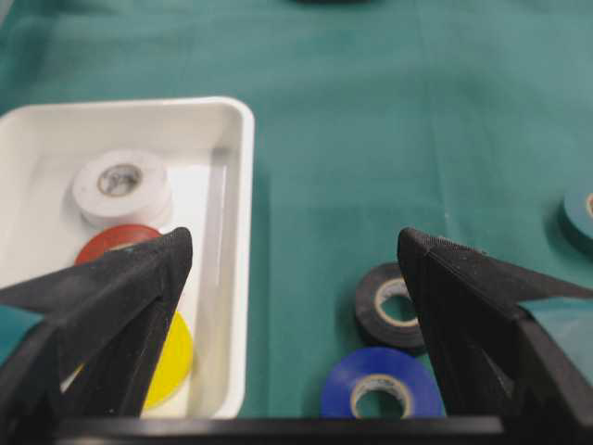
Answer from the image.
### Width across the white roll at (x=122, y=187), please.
7.9 cm

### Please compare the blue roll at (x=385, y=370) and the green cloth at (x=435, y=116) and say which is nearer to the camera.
the blue roll

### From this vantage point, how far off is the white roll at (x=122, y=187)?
49.7 cm

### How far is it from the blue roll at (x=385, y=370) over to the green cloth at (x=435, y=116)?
26.8 cm

